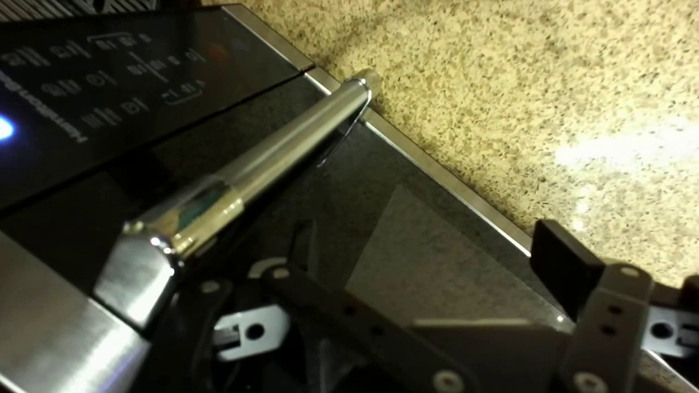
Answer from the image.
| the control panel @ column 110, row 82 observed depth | 6.8 inches. |
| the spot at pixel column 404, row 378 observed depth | 2.8 inches. |
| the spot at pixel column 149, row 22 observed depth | 8.7 inches. |
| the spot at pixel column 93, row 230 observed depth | 5.0 inches. |
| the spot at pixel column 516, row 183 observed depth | 12.9 inches. |
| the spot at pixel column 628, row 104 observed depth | 11.0 inches. |
